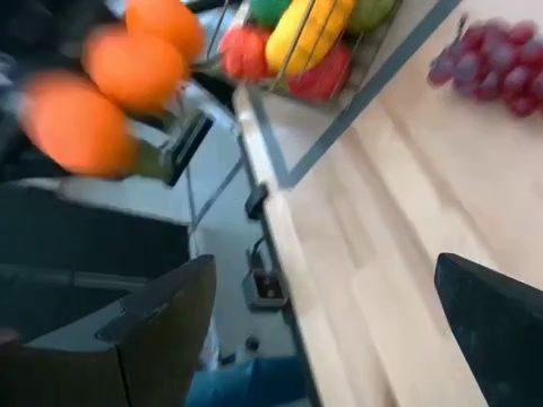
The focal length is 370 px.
### Estimate the position of the produce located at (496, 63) with respect to the gripper's fingertips: three numbers x, y, z in centimeters, camera axes x right, y down, z forward.
(13.9, -12.1, 15.3)

